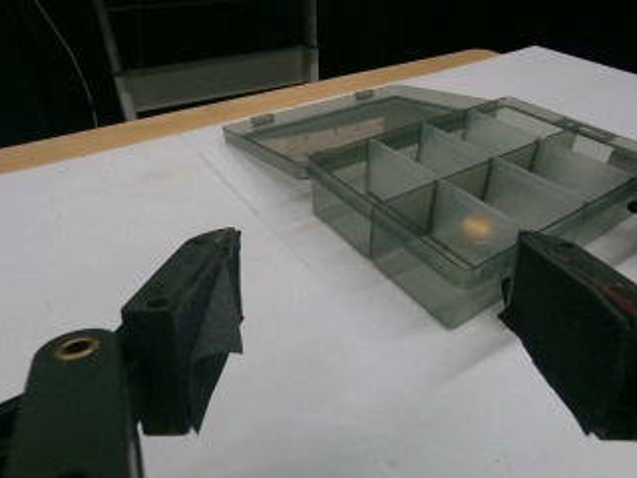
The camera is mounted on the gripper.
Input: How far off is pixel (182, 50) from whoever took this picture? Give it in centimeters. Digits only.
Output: 160.8
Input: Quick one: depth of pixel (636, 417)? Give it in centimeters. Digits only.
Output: 6.9
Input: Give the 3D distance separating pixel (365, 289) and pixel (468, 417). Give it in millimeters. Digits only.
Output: 83
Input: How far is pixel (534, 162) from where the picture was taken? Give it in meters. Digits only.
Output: 0.293
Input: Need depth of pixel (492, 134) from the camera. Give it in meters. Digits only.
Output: 0.317
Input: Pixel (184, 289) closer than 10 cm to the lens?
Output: Yes
